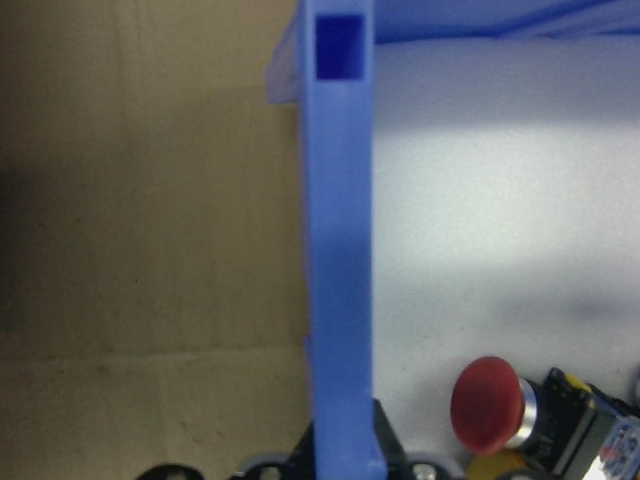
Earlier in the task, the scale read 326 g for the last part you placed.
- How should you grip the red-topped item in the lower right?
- By its sides, gently, without pressing the top.
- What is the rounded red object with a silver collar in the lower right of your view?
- It looks like a mushroom-head push button, the kind used for emergency stops.
- Can you tell how far the spot seen at x=339, y=252 is from the camera? Write numbers in words.
- four inches
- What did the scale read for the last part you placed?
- 326 g
- Tell me how far into the scene point x=590, y=274 sits, measured from the camera. Write numbers in words.
- eleven inches
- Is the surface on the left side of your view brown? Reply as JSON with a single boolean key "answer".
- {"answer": true}
